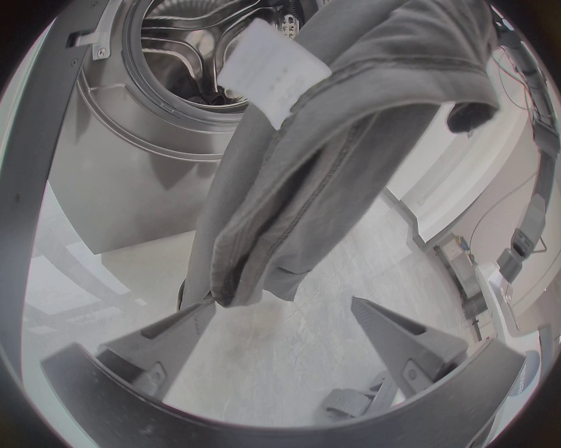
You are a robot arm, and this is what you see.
[request] what depth is point (163, 221) at
[reply] 29.9 centimeters
[request] what depth is point (152, 285) at
[reply] 26.6 centimeters
[request] what depth is point (279, 345) at
[reply] 30.7 centimeters
